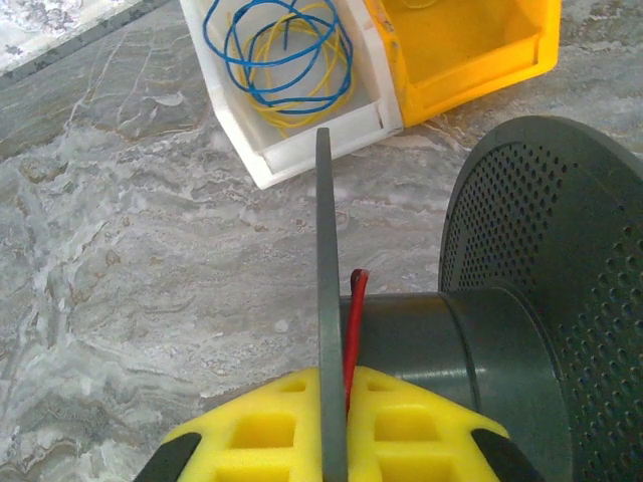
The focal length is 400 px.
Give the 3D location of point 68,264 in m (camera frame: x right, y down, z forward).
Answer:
(-0.234, 0.021, 0.355)

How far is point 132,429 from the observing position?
12.55 inches

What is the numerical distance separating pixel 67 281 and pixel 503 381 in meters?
0.37

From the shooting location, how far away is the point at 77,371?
335 millimetres

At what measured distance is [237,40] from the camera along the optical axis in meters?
0.32

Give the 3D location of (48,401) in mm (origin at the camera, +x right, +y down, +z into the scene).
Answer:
(-239, 137, 335)

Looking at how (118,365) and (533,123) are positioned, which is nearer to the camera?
(533,123)

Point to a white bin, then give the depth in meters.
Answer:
[302, 151], 0.297 meters

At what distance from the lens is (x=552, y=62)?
285mm

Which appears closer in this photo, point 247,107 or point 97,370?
point 247,107

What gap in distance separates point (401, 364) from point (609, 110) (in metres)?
0.31

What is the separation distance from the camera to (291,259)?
323mm

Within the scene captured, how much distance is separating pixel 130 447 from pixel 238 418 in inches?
12.47

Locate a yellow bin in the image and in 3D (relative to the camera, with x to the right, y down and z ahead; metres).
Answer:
[482,70], at (0.113, -0.124, 0.283)

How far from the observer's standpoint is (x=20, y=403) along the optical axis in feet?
1.11

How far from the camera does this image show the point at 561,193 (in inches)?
4.08

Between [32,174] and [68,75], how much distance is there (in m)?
0.11

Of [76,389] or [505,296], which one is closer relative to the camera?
[505,296]

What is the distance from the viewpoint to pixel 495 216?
0.457 feet
